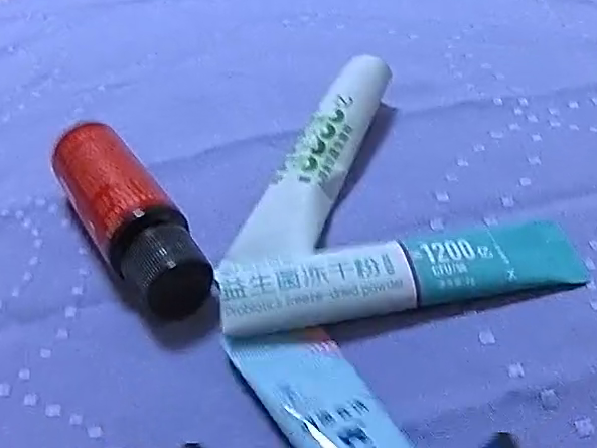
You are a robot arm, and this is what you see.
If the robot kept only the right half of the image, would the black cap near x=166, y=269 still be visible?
no
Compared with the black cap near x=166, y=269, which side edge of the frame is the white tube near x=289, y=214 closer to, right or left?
right
